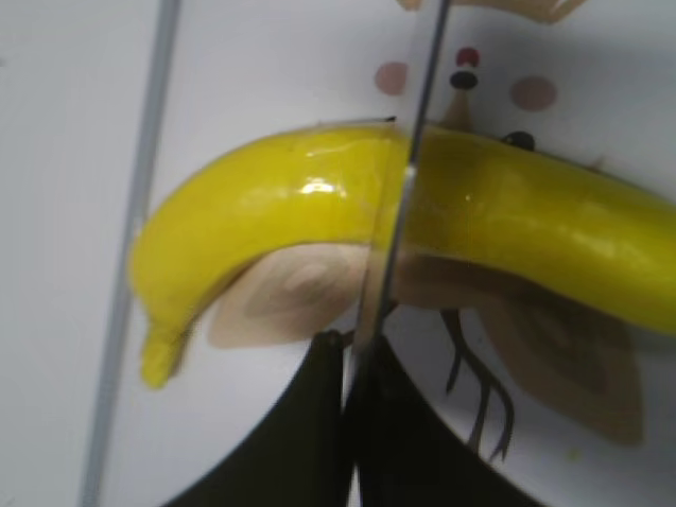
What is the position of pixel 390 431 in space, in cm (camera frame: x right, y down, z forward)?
(0.8, 2.7, 8.0)

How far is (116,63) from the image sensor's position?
0.198 metres

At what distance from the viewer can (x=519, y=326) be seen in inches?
6.67

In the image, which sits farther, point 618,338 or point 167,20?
point 167,20

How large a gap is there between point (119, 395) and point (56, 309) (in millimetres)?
44

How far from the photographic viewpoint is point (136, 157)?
19.8 cm

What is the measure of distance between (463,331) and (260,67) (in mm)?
113

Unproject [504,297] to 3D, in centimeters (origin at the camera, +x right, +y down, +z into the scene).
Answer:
(5.4, 1.4, 16.9)

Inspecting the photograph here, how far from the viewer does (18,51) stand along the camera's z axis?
0.208 meters

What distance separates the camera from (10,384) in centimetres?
22.7

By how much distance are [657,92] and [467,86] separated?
55 mm

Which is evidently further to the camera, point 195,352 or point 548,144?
point 195,352

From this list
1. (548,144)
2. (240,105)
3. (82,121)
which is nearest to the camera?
(548,144)

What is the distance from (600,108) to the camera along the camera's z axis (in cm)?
15.7

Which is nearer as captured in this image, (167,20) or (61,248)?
(167,20)

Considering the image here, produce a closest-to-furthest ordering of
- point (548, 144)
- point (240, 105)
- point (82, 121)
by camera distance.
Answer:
point (548, 144), point (240, 105), point (82, 121)

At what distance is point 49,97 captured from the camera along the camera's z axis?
8.14 inches

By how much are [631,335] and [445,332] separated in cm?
5.6

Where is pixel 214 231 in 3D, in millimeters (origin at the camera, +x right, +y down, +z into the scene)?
(-39, -7, 164)

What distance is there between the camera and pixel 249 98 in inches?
7.12

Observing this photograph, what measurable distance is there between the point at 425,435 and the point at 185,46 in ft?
0.527

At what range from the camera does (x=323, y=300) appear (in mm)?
185

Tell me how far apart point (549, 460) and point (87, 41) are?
0.734ft
